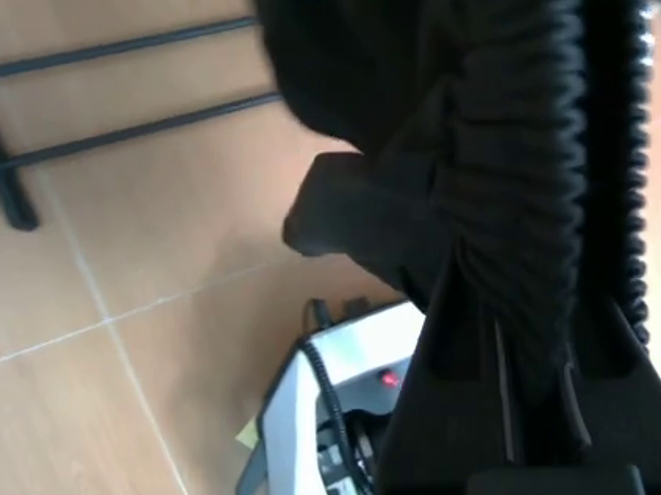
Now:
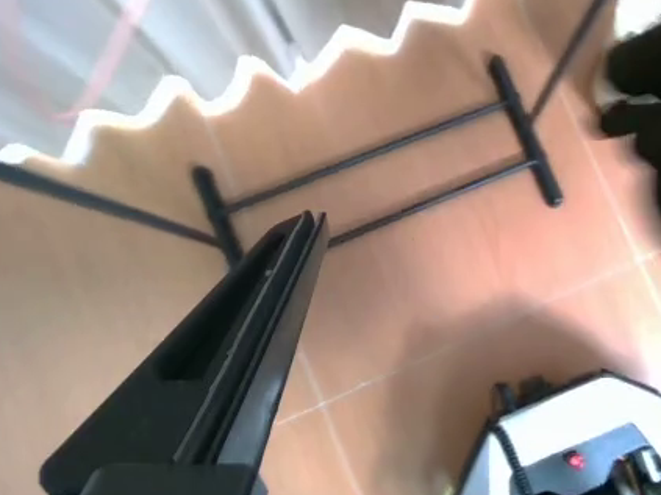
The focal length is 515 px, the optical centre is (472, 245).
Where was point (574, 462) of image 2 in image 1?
[387, 380]
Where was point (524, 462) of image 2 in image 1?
[334, 380]
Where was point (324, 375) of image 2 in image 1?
[111, 289]
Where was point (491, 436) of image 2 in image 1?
[300, 353]
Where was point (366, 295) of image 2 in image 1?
[169, 200]
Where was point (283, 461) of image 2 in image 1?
[51, 383]
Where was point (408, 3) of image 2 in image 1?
out of view
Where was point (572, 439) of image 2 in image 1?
[387, 357]
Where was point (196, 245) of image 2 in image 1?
out of view
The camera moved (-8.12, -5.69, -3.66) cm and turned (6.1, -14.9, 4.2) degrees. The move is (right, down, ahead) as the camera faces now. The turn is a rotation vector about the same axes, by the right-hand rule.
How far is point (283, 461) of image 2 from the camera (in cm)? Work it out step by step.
In image 1: (51, 383)
Lens distortion: small
With the camera's turn undone = (51, 383) rotated by (-6.1, 14.9, -4.2) degrees = (240, 441)
Disparity in x = 240 − 283 = -43 px
Pixels from centre = 240 − 472 = -232 px
Depth = (focal length × move right − pixels from centre × move ahead) ÷ disparity = (515 × (-8.12) − (-232) × (-3.66)) ÷ (-43) = (-4181.8 − 849.12) ÷ (-43) = -5030.92 ÷ (-43) = 117.0 cm
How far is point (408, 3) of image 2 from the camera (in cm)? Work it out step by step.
In image 1: out of view, so can't triangulate
Depth ≈ 129.2 cm
